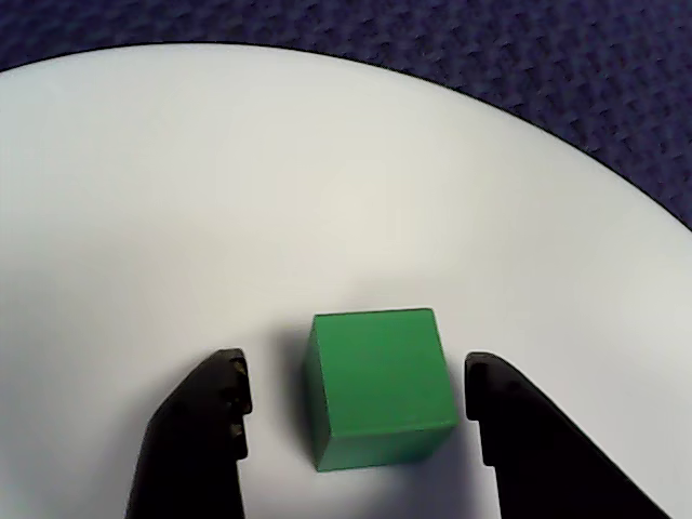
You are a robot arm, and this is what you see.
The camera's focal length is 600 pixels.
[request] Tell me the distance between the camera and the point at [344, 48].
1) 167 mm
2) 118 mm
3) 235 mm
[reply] 1
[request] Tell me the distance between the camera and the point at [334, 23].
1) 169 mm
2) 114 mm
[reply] 1
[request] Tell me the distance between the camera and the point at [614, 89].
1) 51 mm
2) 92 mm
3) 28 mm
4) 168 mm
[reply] 4
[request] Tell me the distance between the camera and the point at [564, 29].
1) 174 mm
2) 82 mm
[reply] 1
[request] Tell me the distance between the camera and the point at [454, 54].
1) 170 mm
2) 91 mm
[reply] 1
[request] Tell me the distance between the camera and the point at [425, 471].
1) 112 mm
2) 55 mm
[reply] 1
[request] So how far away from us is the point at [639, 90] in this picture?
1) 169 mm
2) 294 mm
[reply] 1
